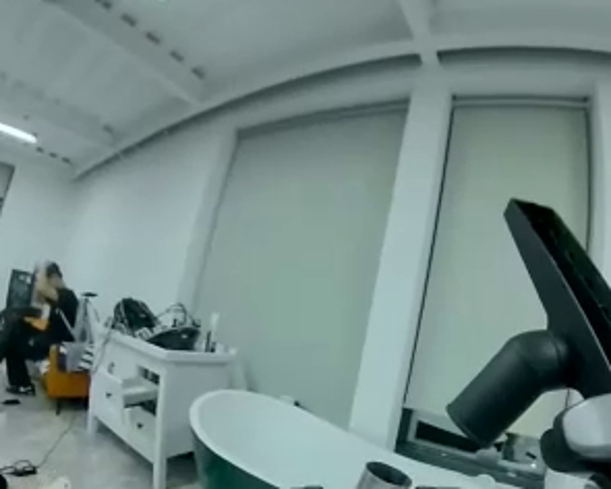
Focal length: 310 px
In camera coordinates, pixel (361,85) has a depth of 2.07 m.
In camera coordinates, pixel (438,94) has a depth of 1.76 m.
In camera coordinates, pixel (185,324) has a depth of 2.04 m.
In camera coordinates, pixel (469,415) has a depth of 0.14 m.
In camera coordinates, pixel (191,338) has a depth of 1.78 m.
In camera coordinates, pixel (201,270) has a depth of 2.54 m.
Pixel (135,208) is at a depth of 3.26 m.
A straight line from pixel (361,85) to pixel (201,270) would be 1.77 m long.
